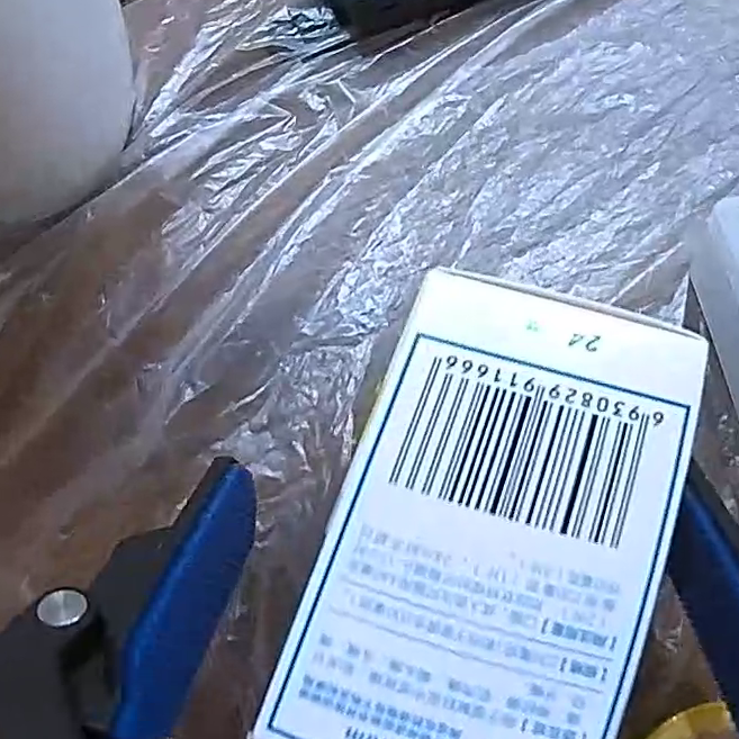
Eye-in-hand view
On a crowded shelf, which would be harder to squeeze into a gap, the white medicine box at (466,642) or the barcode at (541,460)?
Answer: The white medicine box.
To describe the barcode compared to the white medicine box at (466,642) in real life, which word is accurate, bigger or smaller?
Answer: Smaller.
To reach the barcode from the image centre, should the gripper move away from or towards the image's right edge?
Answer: Towards.
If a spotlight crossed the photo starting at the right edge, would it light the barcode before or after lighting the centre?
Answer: Before.
